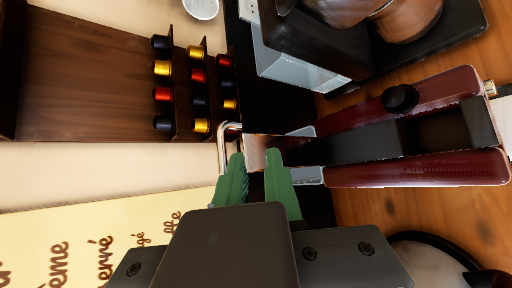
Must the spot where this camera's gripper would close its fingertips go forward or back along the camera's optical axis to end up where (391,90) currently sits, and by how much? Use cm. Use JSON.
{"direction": "forward", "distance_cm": 5.0}

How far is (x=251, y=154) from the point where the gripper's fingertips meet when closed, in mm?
47

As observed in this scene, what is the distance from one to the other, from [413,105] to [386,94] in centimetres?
3.3

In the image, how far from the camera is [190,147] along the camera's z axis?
360mm

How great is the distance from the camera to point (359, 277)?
5.2 centimetres

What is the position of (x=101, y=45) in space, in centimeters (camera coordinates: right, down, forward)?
(-25.1, -16.0, 30.3)

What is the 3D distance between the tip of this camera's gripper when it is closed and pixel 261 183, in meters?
0.274

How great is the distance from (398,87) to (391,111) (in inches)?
1.35

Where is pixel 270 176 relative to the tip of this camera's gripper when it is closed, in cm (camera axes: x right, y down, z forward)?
(0.8, 0.3, -4.1)

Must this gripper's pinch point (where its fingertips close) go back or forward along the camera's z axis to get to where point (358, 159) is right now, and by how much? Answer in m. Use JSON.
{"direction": "forward", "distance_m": 0.106}

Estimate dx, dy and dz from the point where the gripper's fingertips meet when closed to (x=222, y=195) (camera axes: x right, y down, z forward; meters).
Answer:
(-0.020, 0.012, -0.050)

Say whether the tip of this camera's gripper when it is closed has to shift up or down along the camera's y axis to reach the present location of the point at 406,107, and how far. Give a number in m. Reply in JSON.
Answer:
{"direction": "up", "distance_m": 0.059}

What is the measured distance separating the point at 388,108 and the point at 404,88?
26 mm

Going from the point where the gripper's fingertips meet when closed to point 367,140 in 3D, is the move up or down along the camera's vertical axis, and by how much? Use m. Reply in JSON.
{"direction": "up", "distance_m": 0.022}

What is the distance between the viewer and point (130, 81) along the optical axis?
12.47 inches

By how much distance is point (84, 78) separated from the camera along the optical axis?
0.282 meters

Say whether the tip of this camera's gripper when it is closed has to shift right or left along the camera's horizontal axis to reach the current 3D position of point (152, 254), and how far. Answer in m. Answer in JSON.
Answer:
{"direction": "left", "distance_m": 0.039}

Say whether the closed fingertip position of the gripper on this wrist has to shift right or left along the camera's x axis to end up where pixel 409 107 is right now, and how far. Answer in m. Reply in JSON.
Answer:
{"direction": "right", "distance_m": 0.175}

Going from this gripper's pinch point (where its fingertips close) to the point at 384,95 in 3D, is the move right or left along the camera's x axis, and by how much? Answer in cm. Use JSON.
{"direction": "right", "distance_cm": 14.6}

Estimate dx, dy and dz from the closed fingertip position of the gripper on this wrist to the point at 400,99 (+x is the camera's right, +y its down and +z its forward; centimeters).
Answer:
(15.6, -6.5, 4.5)
